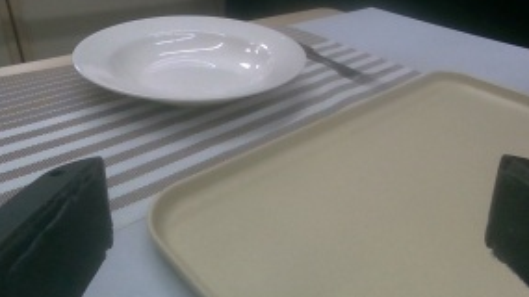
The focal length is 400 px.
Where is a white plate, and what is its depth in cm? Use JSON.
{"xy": [180, 60], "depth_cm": 42.7}
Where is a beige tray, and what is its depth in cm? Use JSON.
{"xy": [320, 236], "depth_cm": 23.0}
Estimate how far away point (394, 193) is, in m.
0.266
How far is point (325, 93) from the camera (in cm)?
39.6
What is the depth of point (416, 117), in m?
0.358
